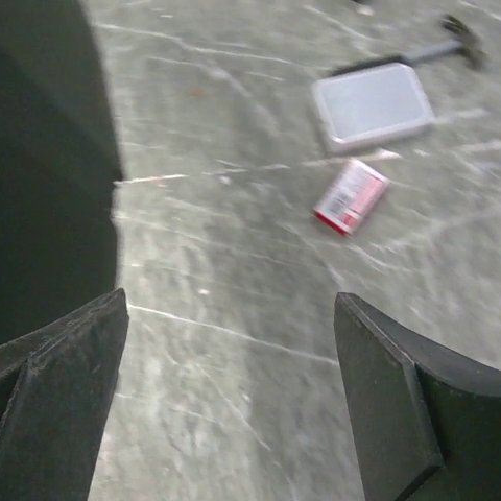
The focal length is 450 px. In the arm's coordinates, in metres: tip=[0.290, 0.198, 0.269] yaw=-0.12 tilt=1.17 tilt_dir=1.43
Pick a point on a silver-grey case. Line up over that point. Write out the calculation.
Silver-grey case: pixel (374, 104)
Going straight down, the gripper lands at: (229, 357)
Gap right in the image ≈ 0.140 m
Gap up in the image ≈ 0.241 m
Image right, in the arm's axes = (cos(yaw), sin(yaw)) = (cos(-0.12), sin(-0.12)) = (0.993, -0.120)
Image up, in the arm's axes = (-sin(yaw), cos(yaw)) = (0.120, 0.993)
Move = gap right × image right + gap up × image up = 0.140 × (0.993, -0.120) + 0.241 × (0.120, 0.993) = (0.168, 0.223) m
New position = tip + move = (0.290, 0.198) + (0.168, 0.223) = (0.458, 0.421) m
Length of the move = √(0.168² + 0.223²) = 0.279 m
Lined up already (within 0.02 m)? 0.279 ≥ 0.02, so no
